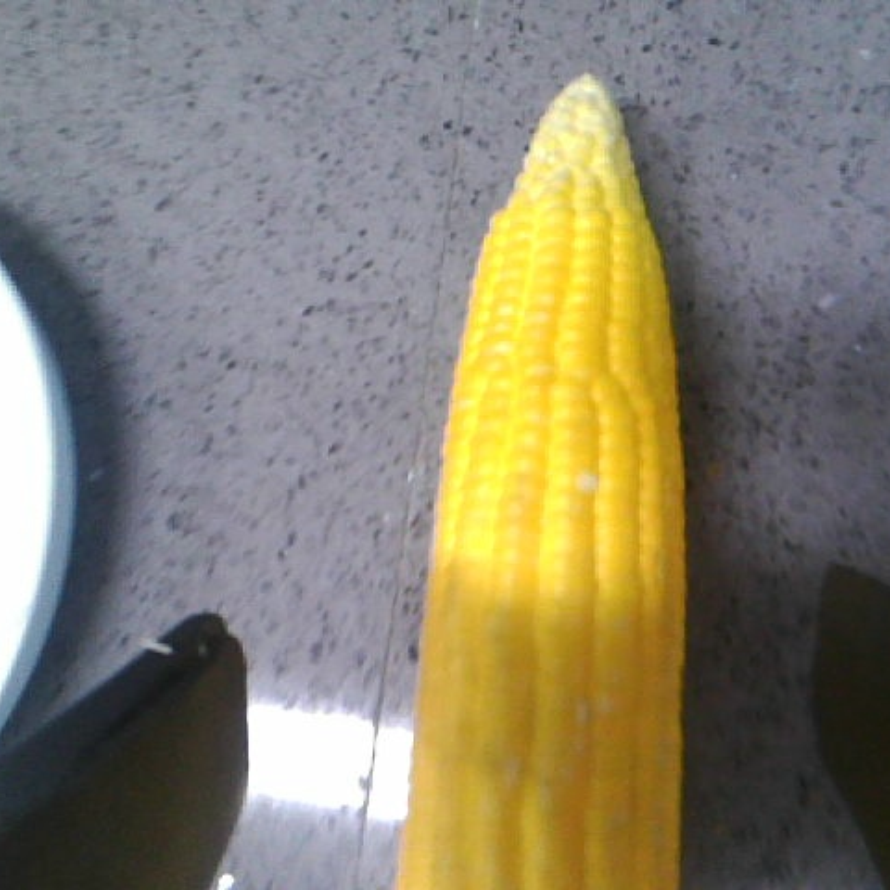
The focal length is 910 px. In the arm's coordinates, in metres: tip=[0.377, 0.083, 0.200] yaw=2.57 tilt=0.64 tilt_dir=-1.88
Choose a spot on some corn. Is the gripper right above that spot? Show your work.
Corn: at (547, 746)
Spot straight below the gripper: (580, 671)
Offset right in the image ≈ -0.005 m
Offset up in the image ≈ -0.011 m
Image right, in the arm's axes = (cos(yaw), sin(yaw)) = (cos(2.57), sin(2.57)) = (-0.841, 0.541)
Image up, in the arm's axes = (-sin(yaw), cos(yaw)) = (-0.541, -0.841)
Move = offset right × image right + offset up × image up = -0.005 × (-0.841, 0.541) + (-0.011) × (-0.541, -0.841) = (0.010, 0.007) m
New position = tip + move = (0.377, 0.083) + (0.010, 0.007) = (0.387, 0.090) m
Distance to move = √(0.010² + 0.007²) = 0.012 m
Lined up (within 0.02 m)? 0.012 < 0.02, so yes
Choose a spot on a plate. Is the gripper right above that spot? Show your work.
Plate: at (2, 462)
Spot straight below the gripper: (580, 671)
Offset right in the image ≈ -0.142 m
Offset up in the image ≈ 0.051 m
Image right, in the arm's axes = (cos(yaw), sin(yaw)) = (cos(2.57), sin(2.57)) = (-0.841, 0.541)
Image up, in the arm's axes = (-sin(yaw), cos(yaw)) = (-0.541, -0.841)
Move = offset right × image right + offset up × image up = -0.142 × (-0.841, 0.541) + 0.051 × (-0.541, -0.841) = (0.092, -0.120) m
New position = tip + move = (0.377, 0.083) + (0.092, -0.120) = (0.469, -0.037) m
Distance to move = √(0.092² + (-0.120)²) = 0.151 m
Lined up (within 0.02 m)? 0.151 ≥ 0.02, so no
